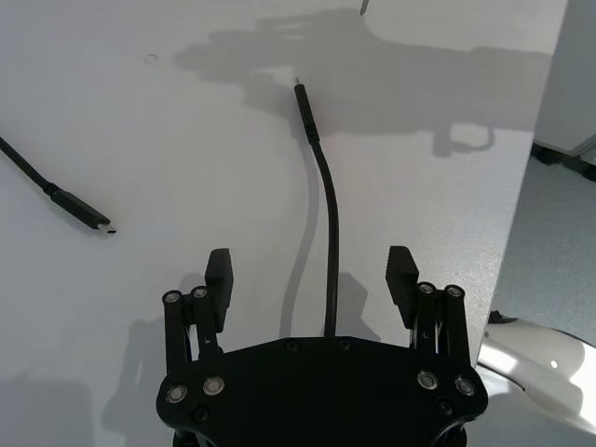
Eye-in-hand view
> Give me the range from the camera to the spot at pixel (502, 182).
21.9 cm.
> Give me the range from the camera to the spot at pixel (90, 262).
17.1 cm.
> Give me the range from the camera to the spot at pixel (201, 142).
20.1 cm.
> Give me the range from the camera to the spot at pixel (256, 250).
18.4 cm.
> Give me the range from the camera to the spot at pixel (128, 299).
16.8 cm.
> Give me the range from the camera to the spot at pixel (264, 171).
20.1 cm.
